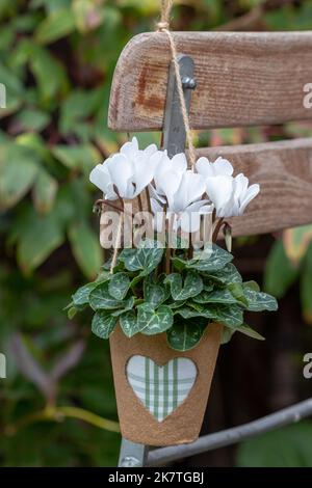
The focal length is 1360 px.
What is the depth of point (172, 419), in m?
1.259
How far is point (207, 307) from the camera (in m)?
1.213
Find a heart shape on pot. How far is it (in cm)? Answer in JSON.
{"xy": [161, 383], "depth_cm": 125.1}
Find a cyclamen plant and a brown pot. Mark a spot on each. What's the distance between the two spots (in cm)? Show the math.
Cyclamen plant: at (180, 271), depth: about 122.7 cm
Brown pot: at (161, 356), depth: about 123.8 cm
Difference across the image: about 7.9 cm
Depth difference = 123.8 - 122.7 = 1.1 cm
Distance = sqrt(difference across the image^2 + depth difference^2) = sqrt(7.9^2 + 1.1^2) = 8.0 cm
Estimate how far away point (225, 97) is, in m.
1.432
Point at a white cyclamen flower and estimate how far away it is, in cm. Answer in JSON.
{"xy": [126, 171], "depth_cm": 119.9}
